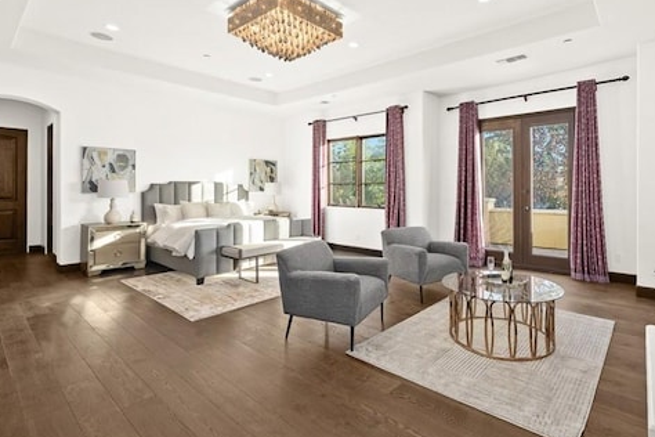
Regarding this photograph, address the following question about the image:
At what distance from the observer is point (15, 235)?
23.6 feet

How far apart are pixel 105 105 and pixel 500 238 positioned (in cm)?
650

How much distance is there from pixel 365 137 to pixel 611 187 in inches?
160

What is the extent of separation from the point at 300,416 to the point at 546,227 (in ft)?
14.7

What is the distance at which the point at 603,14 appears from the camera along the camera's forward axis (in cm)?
297

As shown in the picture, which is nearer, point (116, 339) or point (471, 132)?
point (116, 339)

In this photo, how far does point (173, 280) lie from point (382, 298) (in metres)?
3.16

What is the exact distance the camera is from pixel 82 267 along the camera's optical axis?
569cm

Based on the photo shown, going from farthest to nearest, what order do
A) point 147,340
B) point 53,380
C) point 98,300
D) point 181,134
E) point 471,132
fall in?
point 181,134
point 471,132
point 98,300
point 147,340
point 53,380

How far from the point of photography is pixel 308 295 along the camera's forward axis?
2.95 metres

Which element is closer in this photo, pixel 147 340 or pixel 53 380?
pixel 53 380

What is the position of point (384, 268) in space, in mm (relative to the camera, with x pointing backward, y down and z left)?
(-3274, 442, -540)

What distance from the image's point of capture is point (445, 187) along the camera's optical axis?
5988 millimetres

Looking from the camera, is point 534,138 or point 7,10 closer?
point 7,10

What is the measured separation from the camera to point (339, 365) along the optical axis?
2.65m

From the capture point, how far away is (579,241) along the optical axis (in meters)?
4.44

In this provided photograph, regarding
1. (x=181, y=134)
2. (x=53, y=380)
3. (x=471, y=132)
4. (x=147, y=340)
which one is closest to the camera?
(x=53, y=380)

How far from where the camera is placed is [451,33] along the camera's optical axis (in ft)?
13.4

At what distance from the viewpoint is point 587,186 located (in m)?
4.32

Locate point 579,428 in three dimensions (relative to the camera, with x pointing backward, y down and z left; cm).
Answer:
(-184, 108, -132)

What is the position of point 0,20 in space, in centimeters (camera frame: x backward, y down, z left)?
(-380, -198, 319)

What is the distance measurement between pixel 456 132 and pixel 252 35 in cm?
363

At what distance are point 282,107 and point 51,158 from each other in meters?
3.89
